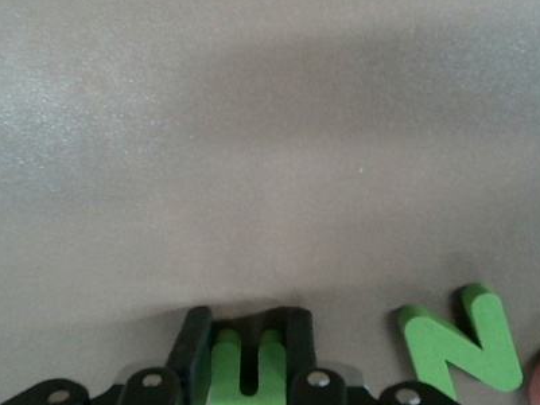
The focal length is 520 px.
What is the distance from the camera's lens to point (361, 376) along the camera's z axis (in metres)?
0.166

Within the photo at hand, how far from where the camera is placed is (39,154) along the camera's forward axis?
153 mm

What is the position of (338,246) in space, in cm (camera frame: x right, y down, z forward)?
(2.1, 1.3, 15.8)

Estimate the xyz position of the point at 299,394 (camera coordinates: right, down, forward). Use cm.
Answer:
(0.7, 4.2, 11.7)

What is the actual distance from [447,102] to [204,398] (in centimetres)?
10.8

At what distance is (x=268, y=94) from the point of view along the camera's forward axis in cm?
14.9

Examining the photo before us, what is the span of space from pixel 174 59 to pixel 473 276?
110mm

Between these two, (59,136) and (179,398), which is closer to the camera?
(179,398)

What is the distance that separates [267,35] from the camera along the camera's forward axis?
5.74 inches

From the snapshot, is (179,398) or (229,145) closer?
(179,398)

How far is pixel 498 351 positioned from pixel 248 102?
0.340 feet

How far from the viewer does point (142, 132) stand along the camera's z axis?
0.152 m

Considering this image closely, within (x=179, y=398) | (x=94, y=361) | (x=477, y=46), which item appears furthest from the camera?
(x=94, y=361)

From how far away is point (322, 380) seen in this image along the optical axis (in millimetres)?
121

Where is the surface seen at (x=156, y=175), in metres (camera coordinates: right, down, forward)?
(-0.033, -0.008, 0.154)

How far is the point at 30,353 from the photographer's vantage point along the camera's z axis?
0.543 feet

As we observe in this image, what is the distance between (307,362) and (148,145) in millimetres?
75

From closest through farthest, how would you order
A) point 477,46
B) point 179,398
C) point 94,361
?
point 179,398 < point 477,46 < point 94,361

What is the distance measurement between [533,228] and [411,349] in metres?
0.052

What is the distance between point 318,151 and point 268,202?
2.1cm

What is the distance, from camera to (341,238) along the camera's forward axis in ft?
0.516

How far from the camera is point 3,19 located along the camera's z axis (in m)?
0.146
